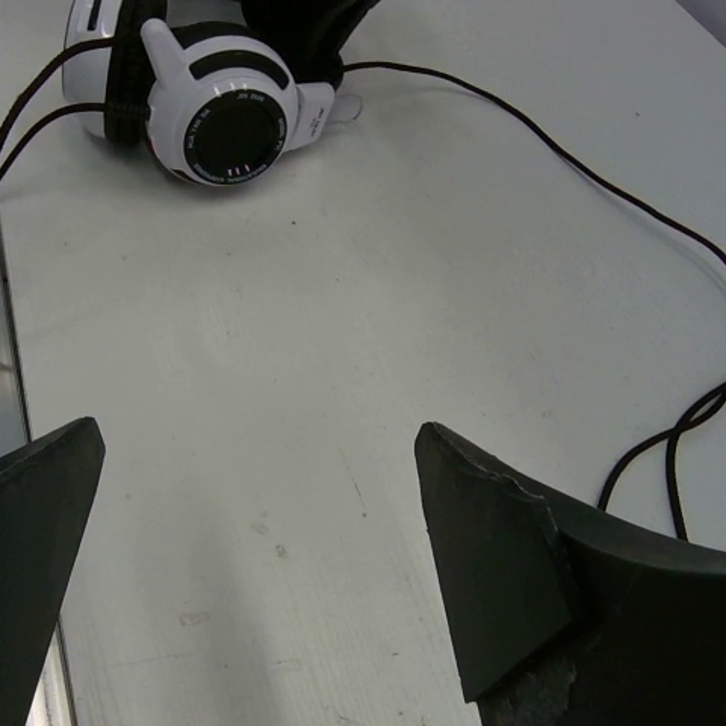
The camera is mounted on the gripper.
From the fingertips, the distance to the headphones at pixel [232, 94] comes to 10.1 inches.
